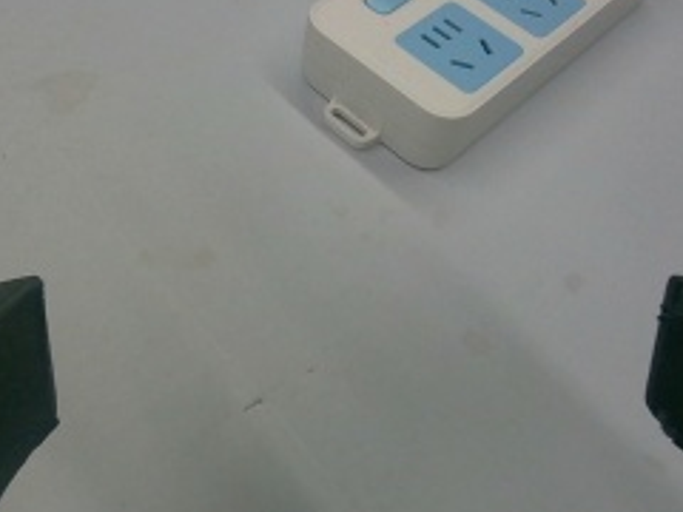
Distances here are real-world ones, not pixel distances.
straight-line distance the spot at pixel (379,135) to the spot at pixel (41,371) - 16.0 centimetres.
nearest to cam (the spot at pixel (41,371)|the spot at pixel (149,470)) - The spot at pixel (41,371).
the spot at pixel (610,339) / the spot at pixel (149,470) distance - 14.3 centimetres.
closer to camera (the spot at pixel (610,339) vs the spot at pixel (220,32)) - The spot at pixel (610,339).
